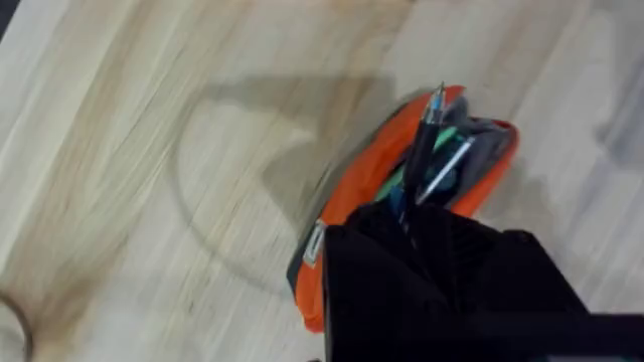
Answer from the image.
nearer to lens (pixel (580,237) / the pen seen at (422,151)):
the pen seen at (422,151)
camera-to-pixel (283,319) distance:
35.8 cm
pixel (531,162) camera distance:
35.5 cm
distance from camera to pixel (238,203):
34.9 cm
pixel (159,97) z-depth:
33.9 cm
